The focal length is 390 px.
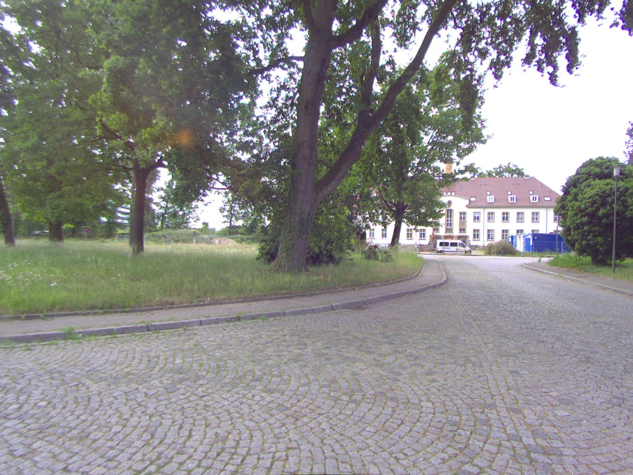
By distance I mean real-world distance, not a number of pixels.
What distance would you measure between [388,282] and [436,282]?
2318mm

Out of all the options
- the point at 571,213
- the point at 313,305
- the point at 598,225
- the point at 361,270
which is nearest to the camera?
the point at 313,305

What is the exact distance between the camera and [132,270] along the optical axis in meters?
12.9

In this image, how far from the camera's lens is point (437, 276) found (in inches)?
672

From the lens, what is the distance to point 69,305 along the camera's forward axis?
7.96 m

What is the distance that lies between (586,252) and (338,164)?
20.9 m

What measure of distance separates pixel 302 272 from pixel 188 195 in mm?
6546

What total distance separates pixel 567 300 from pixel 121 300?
37.2 feet

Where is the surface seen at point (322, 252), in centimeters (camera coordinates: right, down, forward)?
(33, 79, 2159)

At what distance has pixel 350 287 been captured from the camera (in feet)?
40.9

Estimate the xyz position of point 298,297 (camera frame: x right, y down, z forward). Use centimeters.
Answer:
(-49, 155, 1050)

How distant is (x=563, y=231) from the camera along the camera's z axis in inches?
981

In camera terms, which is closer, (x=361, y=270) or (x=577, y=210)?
(x=361, y=270)

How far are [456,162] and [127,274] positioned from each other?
118 ft

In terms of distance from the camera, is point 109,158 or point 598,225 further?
point 109,158

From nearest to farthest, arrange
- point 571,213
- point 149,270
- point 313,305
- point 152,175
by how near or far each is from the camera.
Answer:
point 313,305
point 149,270
point 571,213
point 152,175

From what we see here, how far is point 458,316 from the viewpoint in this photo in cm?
823

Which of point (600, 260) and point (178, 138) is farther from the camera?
point (600, 260)

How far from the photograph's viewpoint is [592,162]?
2453cm

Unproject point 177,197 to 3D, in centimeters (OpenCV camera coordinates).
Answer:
(-303, -83, 850)

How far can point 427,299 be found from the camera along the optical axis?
414 inches

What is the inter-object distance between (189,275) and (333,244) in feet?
25.4

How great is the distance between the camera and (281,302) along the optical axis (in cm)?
959
